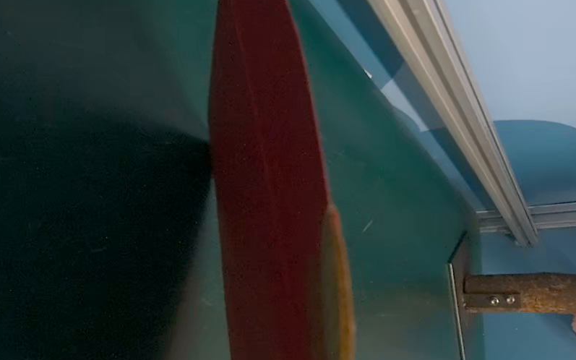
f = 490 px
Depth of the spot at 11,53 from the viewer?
0.160 m
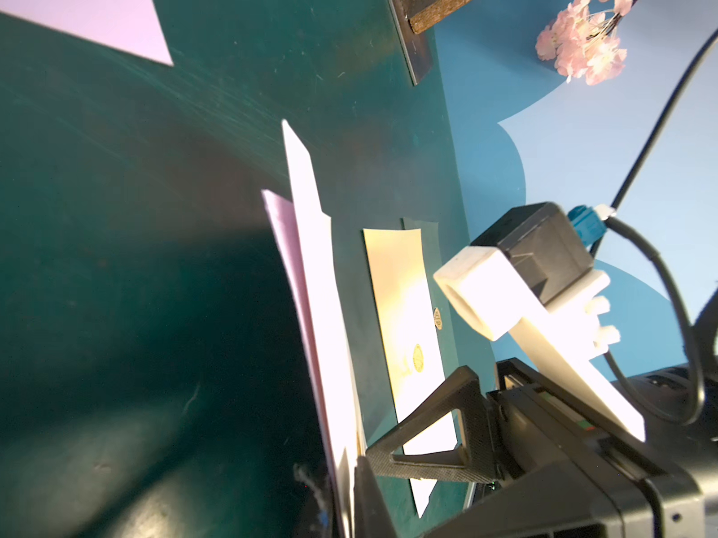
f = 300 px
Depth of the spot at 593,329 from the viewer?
0.123 m
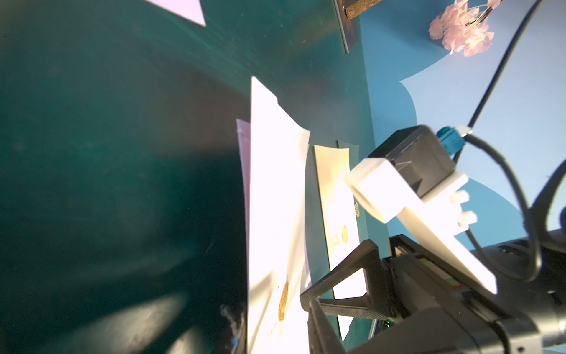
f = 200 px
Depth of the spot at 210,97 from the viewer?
0.113 m
